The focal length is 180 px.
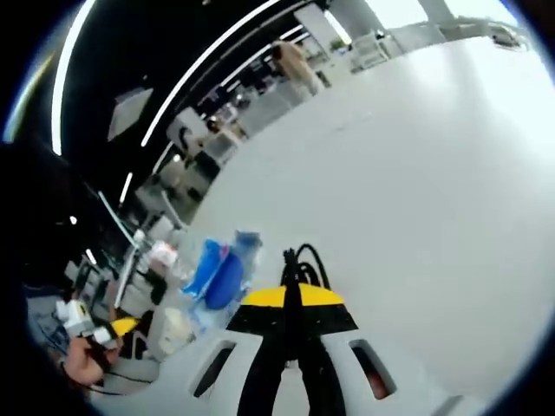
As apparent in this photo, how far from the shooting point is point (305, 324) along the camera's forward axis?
0.065 metres

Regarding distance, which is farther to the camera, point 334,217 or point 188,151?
point 188,151

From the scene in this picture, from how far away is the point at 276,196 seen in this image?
1.265 feet

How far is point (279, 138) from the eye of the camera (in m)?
0.670

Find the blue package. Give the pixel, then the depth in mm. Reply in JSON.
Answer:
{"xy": [206, 265], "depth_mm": 301}

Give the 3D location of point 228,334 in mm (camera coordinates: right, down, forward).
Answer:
(-22, 49, 54)

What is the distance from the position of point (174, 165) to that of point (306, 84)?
332.7cm

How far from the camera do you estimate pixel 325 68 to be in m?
2.365

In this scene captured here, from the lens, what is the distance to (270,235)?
1.017 feet

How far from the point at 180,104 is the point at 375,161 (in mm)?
4423

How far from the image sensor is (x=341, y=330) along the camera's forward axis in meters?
0.059

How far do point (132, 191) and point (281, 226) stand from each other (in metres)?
4.870

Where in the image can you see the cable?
(303, 263)

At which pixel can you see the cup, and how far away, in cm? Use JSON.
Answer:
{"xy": [173, 329], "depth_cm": 21.1}

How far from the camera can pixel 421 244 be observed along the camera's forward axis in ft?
0.468

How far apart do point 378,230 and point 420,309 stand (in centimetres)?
10.3

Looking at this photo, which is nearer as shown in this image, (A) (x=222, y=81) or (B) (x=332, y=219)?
(B) (x=332, y=219)

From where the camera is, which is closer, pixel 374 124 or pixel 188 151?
pixel 374 124

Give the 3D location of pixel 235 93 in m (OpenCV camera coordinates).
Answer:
(-0.999, -2.177, 3.066)

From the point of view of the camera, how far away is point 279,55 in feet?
6.578
